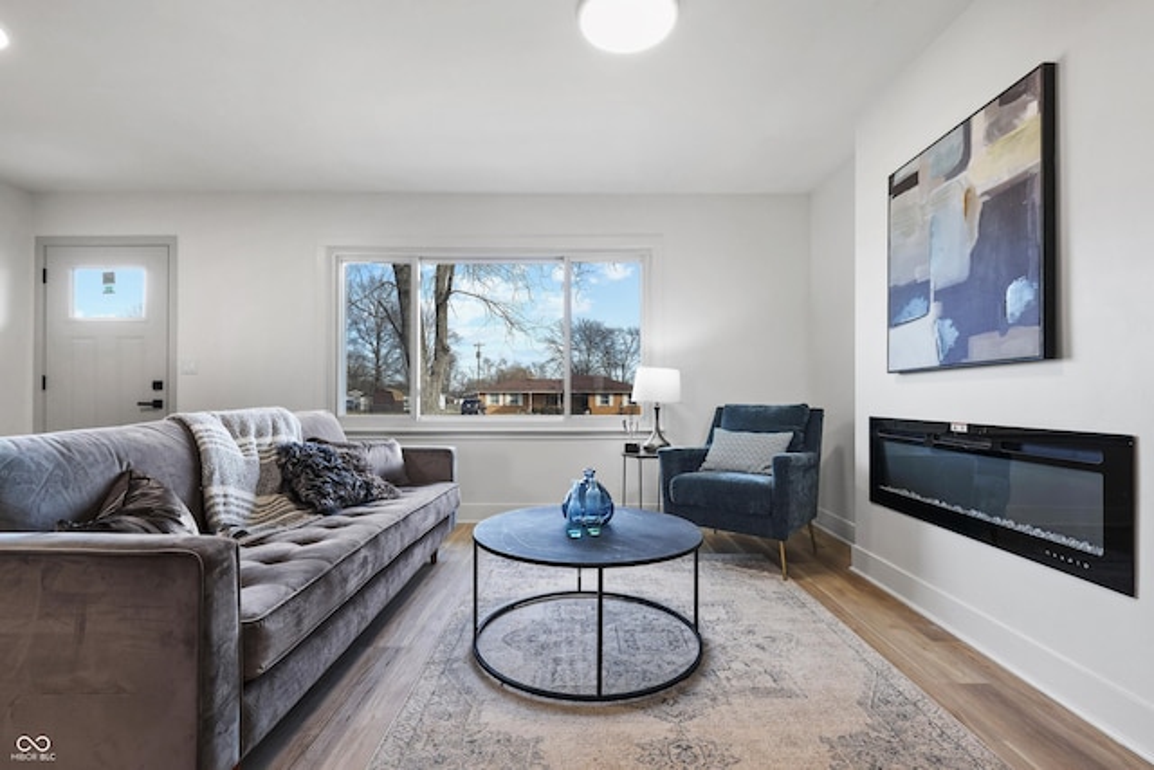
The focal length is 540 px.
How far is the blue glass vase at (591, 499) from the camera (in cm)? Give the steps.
Opposite edges: (588, 468), (588, 535)
Real size ≈ 24.5 cm
Size in the image = 535 − 468 = 67 px
Depth = focal length × real size ÷ size in the image = 540 × 24.5 ÷ 67 = 197.5 cm
